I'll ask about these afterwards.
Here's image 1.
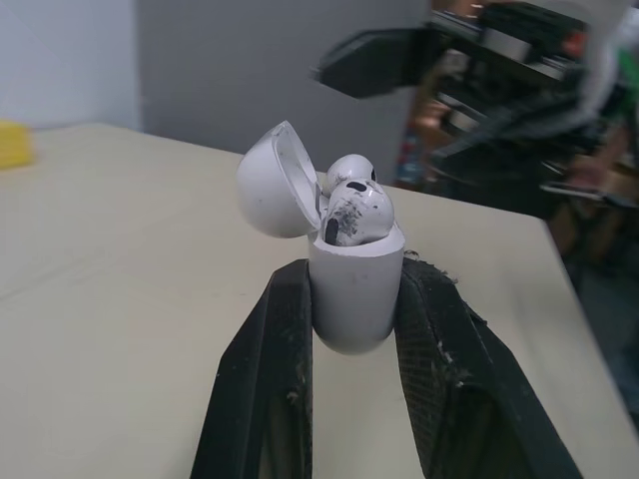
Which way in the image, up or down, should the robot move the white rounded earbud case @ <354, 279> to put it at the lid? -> up
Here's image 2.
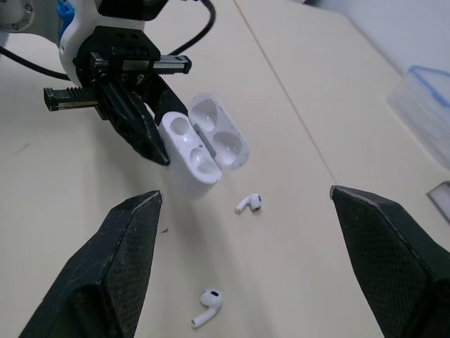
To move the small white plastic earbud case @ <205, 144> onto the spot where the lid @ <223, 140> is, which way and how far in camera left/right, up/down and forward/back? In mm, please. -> right 11, then up 3, then forward 1
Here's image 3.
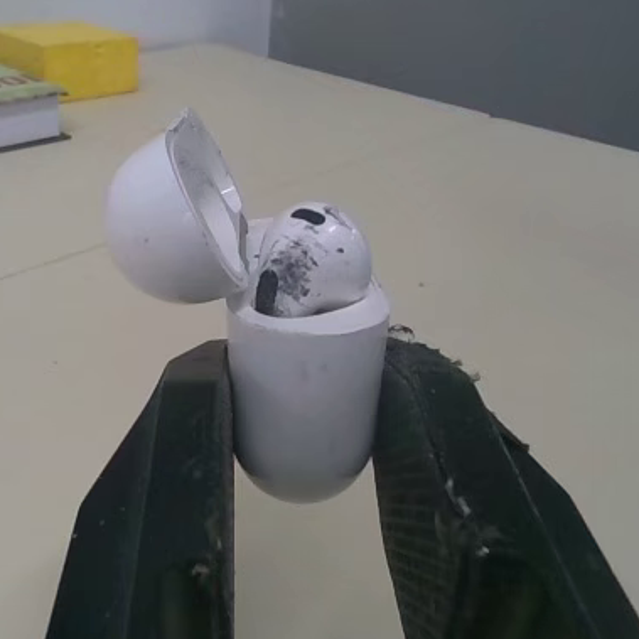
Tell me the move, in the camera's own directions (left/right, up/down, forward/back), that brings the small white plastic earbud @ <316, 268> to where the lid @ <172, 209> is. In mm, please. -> left 16, then up 6, then back 3
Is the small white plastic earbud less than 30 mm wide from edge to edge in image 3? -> yes
